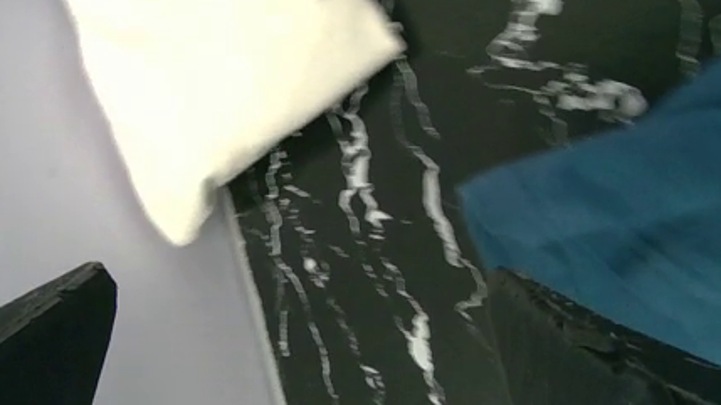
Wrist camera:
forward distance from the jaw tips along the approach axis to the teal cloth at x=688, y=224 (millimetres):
68
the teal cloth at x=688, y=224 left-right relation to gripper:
right
